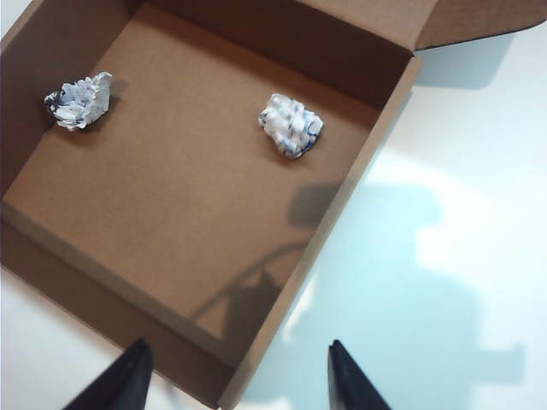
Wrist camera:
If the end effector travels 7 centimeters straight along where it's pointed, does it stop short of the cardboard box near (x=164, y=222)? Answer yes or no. yes
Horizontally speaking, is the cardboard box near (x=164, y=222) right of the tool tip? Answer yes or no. no
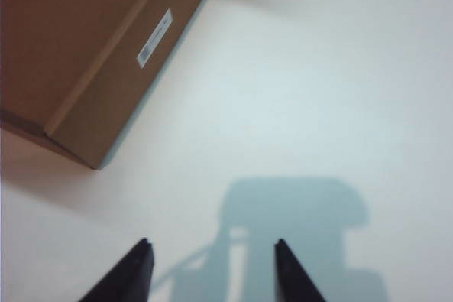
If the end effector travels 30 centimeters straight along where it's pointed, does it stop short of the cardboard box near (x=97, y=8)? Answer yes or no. no
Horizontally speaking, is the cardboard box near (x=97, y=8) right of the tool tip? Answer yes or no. no
